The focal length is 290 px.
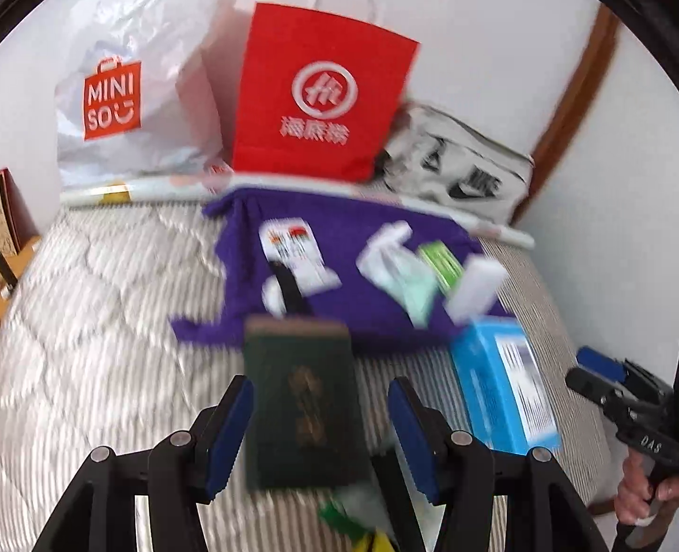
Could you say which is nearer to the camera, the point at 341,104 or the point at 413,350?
the point at 413,350

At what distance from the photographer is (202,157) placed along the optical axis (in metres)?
0.34

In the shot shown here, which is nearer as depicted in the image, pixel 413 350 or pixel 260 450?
pixel 260 450

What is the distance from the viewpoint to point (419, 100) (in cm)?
41.2

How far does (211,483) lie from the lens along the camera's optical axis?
0.06 metres

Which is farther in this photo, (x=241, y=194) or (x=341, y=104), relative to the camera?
(x=341, y=104)

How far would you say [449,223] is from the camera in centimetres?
43.4

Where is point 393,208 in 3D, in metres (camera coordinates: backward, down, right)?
(-0.409, -0.099, 0.078)

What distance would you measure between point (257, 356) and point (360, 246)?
0.23 m

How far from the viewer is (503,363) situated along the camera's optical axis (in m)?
0.24

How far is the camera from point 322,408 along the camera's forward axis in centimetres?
16.7

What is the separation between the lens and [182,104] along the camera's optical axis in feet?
0.86

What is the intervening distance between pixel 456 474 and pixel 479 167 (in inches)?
20.47

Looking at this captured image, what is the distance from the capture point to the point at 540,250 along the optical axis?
65.4cm

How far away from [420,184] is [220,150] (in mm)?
324

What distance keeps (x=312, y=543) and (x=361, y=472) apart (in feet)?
0.29

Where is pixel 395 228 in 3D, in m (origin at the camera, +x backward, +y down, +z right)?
(-0.372, -0.063, 0.073)

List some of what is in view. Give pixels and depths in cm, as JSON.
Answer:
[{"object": "black clip", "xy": [290, 289], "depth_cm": 26.8}, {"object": "dark green book", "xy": [302, 405], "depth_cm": 16.4}, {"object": "green packet", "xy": [442, 261], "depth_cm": 36.5}, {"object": "white Miniso bag", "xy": [123, 103], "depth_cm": 21.9}, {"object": "purple towel", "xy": [354, 235], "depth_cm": 38.4}, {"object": "white sponge block", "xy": [477, 287], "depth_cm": 30.8}]
